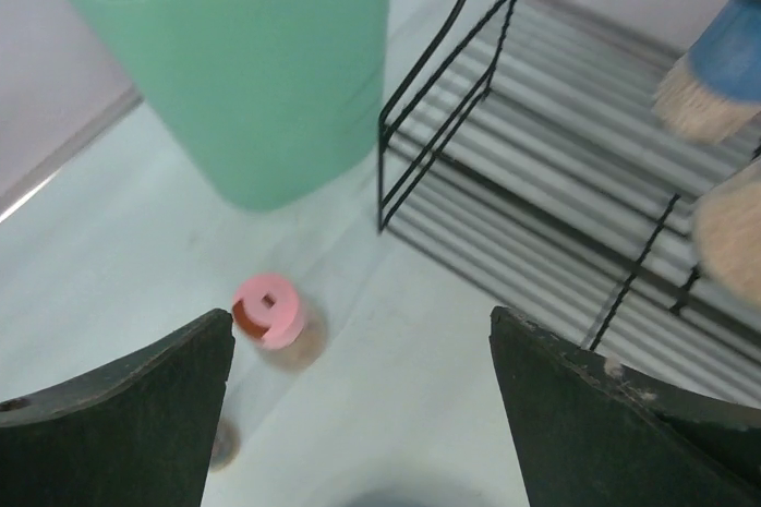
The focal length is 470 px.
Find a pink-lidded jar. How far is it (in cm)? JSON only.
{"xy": [276, 318], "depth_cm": 31.7}
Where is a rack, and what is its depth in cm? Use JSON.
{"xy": [540, 184], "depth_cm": 46.3}
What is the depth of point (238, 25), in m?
0.251
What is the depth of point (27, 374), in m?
0.417
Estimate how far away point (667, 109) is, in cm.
31.2
